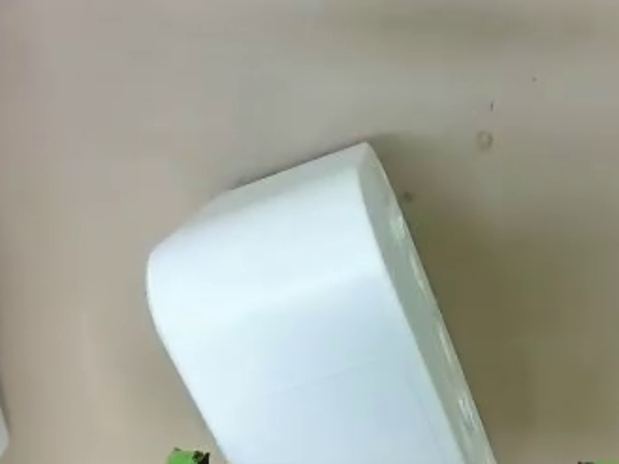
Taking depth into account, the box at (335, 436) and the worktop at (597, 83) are 104 mm apart.
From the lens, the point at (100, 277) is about 200 mm away.
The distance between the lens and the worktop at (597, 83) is 155 mm.
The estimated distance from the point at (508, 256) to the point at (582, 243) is 20 mm.
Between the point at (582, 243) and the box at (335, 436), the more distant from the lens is the point at (582, 243).
